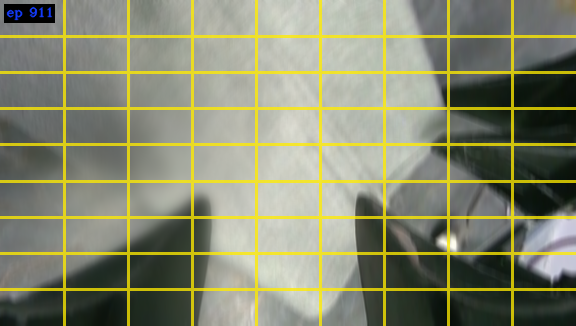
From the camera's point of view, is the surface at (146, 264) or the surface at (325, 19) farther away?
the surface at (325, 19)
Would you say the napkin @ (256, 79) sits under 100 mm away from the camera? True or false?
false
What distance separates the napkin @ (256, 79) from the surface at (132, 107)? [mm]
54 mm
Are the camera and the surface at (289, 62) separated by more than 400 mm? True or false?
false
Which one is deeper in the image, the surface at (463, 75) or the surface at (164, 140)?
the surface at (463, 75)
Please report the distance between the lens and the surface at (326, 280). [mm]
273 mm
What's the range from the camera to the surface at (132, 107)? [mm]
154 mm
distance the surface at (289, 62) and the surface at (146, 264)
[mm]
126 mm
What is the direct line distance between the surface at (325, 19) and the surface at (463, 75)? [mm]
174 mm
